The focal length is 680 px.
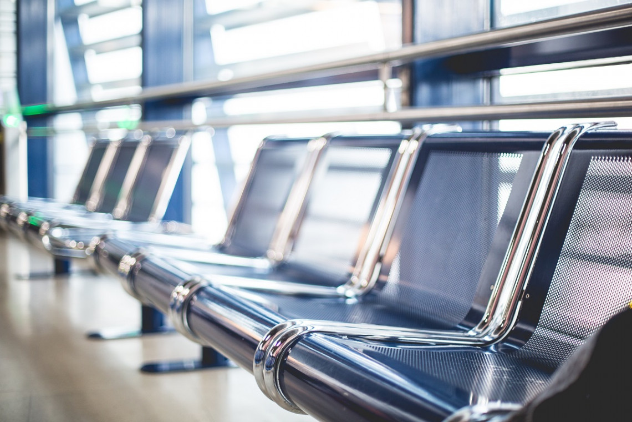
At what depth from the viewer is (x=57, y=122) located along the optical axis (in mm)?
7707

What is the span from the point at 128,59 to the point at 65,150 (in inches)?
57.7

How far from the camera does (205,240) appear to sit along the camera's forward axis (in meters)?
2.93

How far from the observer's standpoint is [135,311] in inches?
128

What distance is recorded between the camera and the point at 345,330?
123cm

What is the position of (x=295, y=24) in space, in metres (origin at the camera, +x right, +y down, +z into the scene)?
(-0.16, -1.46, 5.29)

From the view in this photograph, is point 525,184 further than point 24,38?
No

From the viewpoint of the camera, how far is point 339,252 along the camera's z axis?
6.68 ft

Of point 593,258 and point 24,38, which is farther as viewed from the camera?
point 24,38

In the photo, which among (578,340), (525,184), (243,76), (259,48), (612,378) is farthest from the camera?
(259,48)

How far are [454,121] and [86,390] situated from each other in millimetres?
1403

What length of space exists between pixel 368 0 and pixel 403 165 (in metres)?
3.29

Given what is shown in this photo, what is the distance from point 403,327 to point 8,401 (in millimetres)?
1265

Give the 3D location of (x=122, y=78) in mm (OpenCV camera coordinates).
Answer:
(-2103, -1441, 7332)

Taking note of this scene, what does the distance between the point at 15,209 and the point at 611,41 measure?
137 inches

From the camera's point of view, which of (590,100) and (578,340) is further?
(590,100)

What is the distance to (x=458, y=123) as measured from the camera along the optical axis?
233cm

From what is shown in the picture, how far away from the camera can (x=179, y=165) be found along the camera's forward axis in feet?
12.3

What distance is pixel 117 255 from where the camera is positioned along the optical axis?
228 cm

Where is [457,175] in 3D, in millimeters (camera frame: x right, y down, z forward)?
(351, -87, 1672)

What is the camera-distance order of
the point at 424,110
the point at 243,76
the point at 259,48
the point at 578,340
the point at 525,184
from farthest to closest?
the point at 259,48 → the point at 243,76 → the point at 424,110 → the point at 525,184 → the point at 578,340

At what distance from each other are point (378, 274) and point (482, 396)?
90cm

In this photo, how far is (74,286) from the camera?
3.84 meters
